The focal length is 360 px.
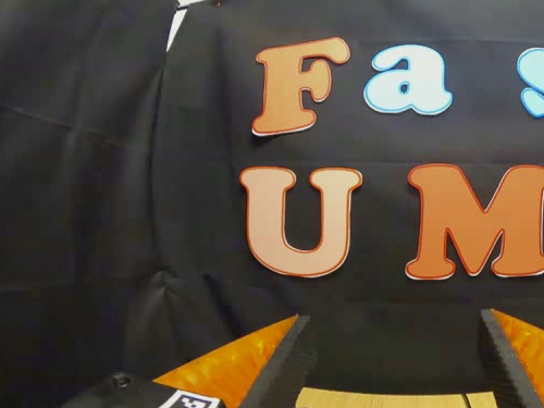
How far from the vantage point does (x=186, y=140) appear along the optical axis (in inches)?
37.70

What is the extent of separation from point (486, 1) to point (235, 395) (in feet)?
3.546

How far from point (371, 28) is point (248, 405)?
0.969 meters

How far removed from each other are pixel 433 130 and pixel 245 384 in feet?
2.553

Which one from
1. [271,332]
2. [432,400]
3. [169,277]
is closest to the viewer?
[271,332]

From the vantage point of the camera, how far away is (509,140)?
65.0 cm

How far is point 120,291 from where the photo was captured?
75.4cm

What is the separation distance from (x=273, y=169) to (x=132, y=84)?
1.577 ft

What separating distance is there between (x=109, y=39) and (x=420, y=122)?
841 mm

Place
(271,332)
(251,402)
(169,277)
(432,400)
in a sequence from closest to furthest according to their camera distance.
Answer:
(251,402) → (271,332) → (432,400) → (169,277)

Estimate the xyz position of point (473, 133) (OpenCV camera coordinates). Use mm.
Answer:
(460, -182, 686)

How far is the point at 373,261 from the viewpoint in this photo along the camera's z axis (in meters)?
0.784

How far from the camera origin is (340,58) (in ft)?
2.706

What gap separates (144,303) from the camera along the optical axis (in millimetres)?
803

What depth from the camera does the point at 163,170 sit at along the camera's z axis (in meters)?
0.923

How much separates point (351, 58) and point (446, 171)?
416 mm

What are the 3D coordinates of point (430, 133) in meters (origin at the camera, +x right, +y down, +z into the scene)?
(0.363, -0.185, 0.728)

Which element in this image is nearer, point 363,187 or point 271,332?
point 271,332

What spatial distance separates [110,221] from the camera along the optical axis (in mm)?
765

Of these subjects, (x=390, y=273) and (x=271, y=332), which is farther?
(x=390, y=273)

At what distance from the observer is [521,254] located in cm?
63.9

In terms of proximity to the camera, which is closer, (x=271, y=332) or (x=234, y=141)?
(x=271, y=332)

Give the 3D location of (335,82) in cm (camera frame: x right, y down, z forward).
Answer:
(15.0, -35.1, 82.5)
